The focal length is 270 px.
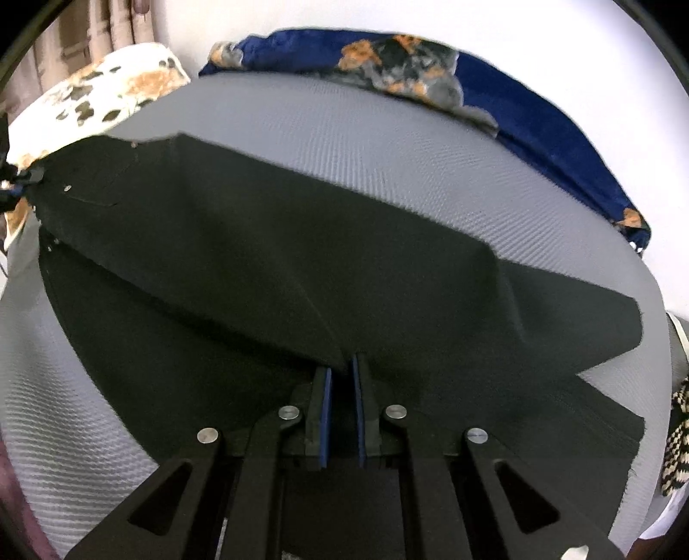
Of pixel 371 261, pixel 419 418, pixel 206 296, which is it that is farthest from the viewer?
pixel 371 261

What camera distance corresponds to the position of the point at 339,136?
0.886 feet

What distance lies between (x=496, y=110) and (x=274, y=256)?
0.385 m

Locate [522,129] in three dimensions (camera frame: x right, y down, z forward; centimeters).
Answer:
(26.7, -24.3, 27.2)

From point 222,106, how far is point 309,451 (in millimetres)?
459

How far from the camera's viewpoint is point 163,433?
10.2 centimetres

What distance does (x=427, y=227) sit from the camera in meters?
0.186

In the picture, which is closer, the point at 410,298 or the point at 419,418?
the point at 419,418

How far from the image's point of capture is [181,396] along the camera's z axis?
11.2 cm

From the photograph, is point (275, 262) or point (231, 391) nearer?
point (231, 391)

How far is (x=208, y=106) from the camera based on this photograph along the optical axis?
1.036ft

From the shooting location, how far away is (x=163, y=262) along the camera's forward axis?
0.454 feet

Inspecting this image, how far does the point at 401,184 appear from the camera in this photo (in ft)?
0.764

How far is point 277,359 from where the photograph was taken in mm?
125

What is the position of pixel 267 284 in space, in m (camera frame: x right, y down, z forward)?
(-0.042, -0.005, 0.144)

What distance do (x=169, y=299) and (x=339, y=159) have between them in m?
0.204

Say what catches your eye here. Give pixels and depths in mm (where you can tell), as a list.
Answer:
- pants (276, 259): 151 mm
- grey bedsheet (388, 142): 271 mm
- spotted white pillow (108, 91)
- navy floral blanket (538, 116): 251 mm

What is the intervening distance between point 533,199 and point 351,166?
23.1 cm
